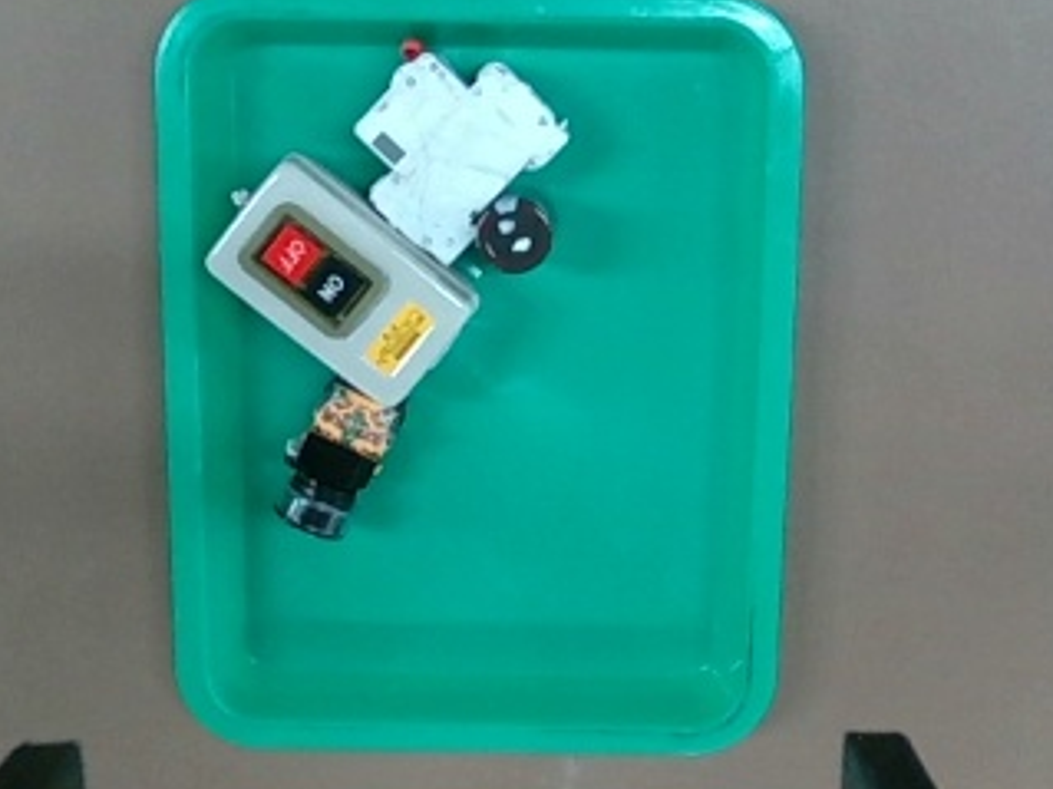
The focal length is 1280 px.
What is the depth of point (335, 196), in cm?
50.7
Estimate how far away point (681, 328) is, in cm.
56.1
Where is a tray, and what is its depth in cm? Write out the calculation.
Pixel: (552, 579)
Opposite edges: (165, 364), (789, 373)
Size in pixels = sqrt((789 - 165)^2 + (373 - 364)^2) = 624 px
Real size ≈ 26.2 cm
Distance from the camera = focal length * real size / size in pixels = 1280 * 26.2 / 624 = 53.7 cm
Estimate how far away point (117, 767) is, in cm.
60.1
